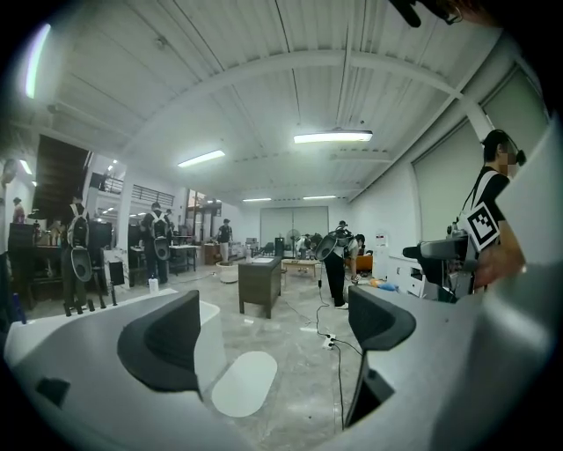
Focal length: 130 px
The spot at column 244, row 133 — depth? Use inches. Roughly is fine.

78 in, roughly.

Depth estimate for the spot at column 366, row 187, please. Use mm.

Somewhere near 3634 mm.

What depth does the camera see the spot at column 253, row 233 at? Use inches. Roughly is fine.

Roughly 202 in.

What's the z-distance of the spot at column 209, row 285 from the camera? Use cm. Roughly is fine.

Somewhere near 260 cm.

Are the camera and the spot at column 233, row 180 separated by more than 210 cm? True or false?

True.

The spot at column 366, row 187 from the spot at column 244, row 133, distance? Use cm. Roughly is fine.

Roughly 376 cm in a straight line.

